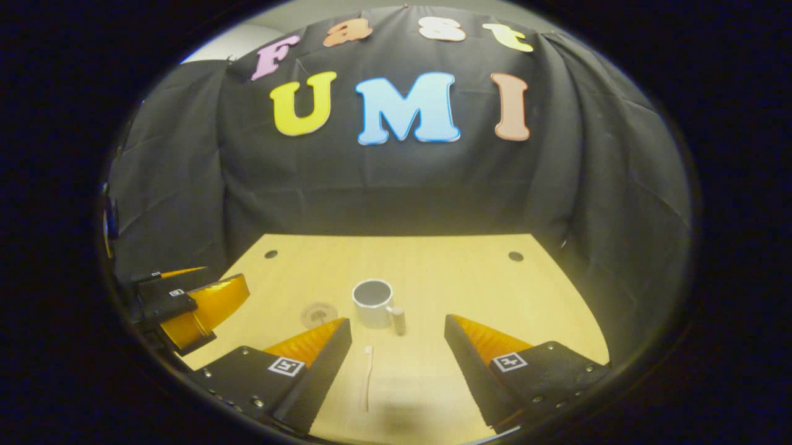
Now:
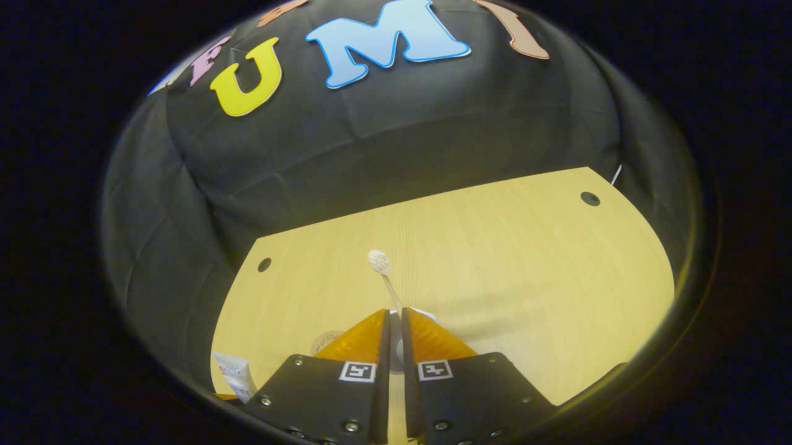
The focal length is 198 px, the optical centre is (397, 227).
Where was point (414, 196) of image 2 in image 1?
[391, 234]
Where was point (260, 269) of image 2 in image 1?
[266, 257]
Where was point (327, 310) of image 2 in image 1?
[316, 290]
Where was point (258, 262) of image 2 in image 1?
[266, 251]
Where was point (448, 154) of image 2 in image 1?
[422, 210]
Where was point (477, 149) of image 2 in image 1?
[442, 210]
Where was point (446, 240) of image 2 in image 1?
[403, 264]
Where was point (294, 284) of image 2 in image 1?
[294, 271]
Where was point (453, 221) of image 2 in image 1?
[411, 254]
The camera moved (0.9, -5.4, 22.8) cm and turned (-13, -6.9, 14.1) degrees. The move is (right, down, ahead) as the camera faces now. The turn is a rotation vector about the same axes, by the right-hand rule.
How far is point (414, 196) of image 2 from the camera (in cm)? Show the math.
Same point in image 1: (391, 234)
Lens distortion: small
Without the rotation = (391, 234) rotated by (13, 6.9, -14.1) degrees = (411, 187)
Disparity in y = 187 − 196 = -9 px, too small to triangulate
Depth by eye ≈ 53.7 cm
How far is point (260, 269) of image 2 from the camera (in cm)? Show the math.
Same point in image 1: (266, 257)
Lens distortion: too large to triangulate
Depth by eye ≈ 46.1 cm
